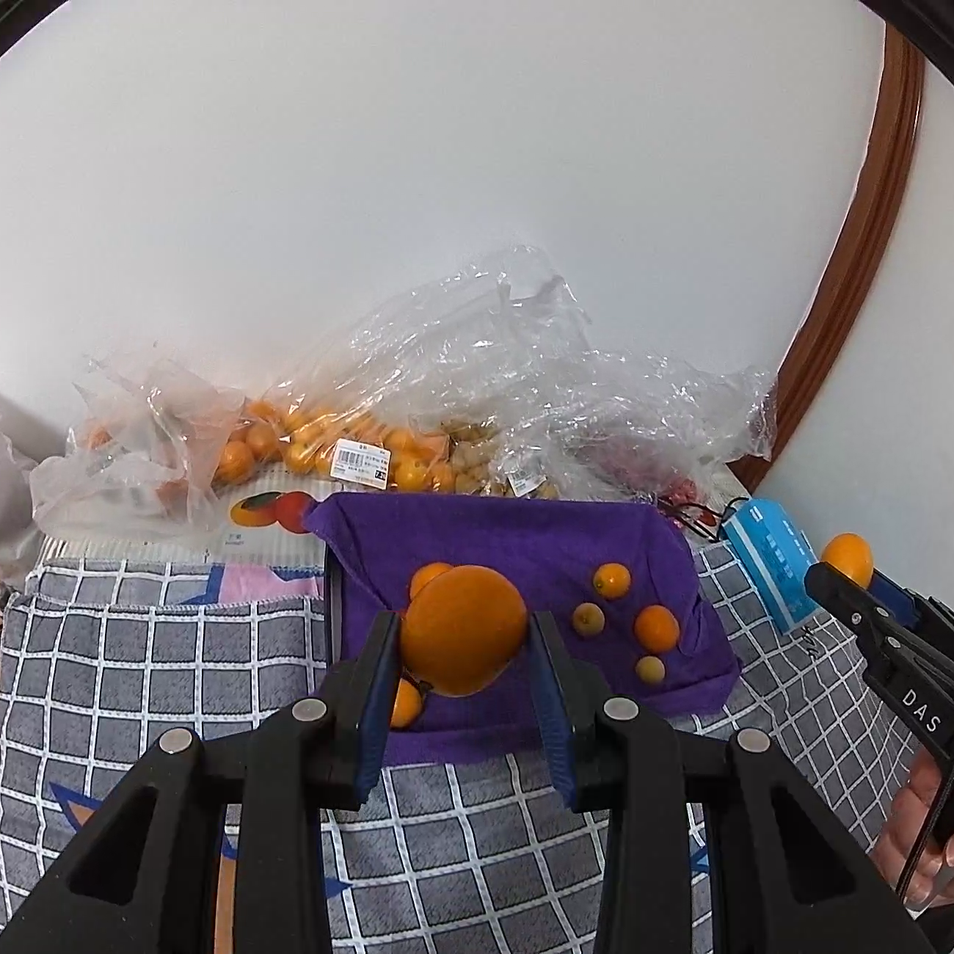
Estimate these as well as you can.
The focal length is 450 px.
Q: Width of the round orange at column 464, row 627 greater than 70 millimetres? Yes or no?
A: no
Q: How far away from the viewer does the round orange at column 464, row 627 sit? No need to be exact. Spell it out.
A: one hundred seven millimetres
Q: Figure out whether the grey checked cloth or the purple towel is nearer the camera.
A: the grey checked cloth
